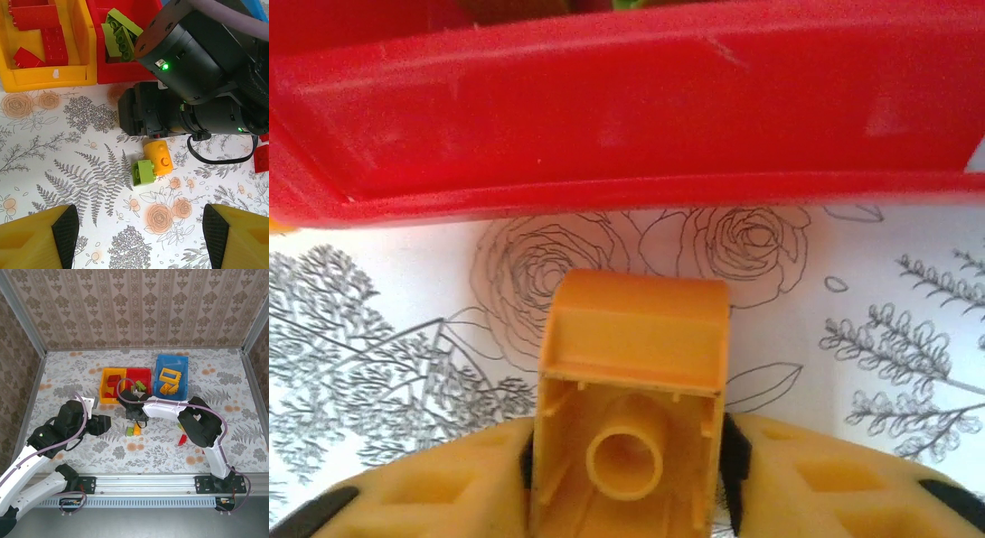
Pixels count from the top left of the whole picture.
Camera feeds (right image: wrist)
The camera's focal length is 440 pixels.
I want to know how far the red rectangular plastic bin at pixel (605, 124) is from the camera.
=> 0.052 meters
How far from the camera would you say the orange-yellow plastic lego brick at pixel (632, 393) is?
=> 0.079 meters
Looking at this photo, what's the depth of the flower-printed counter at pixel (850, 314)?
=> 0.089 meters
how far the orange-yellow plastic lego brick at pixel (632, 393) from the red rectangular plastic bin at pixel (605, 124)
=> 0.048 meters
